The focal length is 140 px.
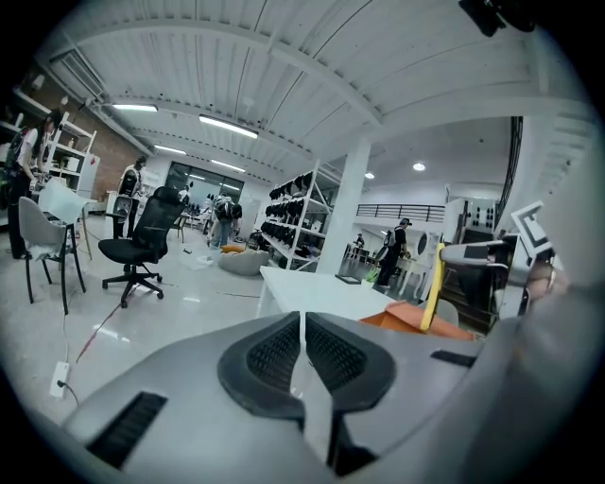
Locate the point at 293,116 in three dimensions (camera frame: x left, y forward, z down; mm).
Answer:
(145, 2103, -2279)

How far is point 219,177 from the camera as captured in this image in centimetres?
459.8

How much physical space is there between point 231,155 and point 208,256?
151.07 inches

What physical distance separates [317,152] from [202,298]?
3.580 meters

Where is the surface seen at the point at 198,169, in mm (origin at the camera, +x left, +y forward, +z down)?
(3877, 4337, -2717)

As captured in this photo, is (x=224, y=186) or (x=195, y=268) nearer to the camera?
(x=195, y=268)

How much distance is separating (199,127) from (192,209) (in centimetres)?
300.5

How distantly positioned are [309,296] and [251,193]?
203.65 inches

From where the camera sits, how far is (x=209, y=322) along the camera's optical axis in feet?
3.491

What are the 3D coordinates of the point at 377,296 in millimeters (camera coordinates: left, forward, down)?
(-383, 645, 274)

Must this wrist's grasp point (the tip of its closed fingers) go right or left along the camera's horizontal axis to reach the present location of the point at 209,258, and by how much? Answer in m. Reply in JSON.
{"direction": "left", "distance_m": 1.547}

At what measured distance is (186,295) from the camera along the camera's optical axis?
1.270 meters

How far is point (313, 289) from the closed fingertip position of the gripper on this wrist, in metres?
0.462

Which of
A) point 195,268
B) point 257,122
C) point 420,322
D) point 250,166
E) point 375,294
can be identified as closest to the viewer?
point 420,322

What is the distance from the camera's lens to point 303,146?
3.056 m

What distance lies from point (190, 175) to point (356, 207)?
5878 millimetres

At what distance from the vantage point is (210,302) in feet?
4.379

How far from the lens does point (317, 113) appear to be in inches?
75.37

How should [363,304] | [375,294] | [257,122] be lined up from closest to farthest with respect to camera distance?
[363,304] → [375,294] → [257,122]

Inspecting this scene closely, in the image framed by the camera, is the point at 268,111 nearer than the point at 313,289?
No

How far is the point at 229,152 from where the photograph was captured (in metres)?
4.047

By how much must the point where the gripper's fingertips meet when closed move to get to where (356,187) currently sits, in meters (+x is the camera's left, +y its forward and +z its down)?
(-0.801, 1.830, -0.850)

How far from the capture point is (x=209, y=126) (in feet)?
8.595

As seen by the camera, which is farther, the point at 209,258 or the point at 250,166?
the point at 250,166

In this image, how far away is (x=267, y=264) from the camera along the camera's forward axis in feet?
8.862

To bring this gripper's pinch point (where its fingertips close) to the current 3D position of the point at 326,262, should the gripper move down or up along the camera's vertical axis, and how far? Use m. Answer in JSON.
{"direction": "down", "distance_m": 0.243}

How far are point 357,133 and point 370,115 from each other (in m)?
0.502
